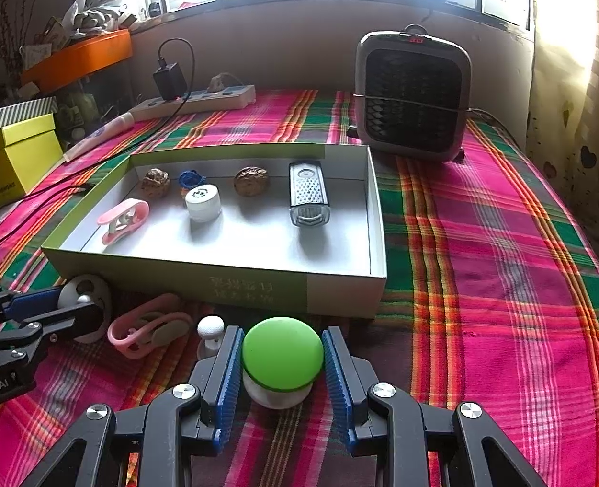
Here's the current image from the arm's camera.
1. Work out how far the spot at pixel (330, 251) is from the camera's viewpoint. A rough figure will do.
0.19m
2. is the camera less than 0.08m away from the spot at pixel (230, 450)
no
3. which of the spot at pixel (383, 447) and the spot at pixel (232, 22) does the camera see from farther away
the spot at pixel (232, 22)
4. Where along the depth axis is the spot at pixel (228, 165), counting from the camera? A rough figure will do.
0.26m
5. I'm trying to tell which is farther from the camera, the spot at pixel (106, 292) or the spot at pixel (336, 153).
the spot at pixel (336, 153)
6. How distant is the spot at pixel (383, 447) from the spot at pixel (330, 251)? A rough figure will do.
0.14m
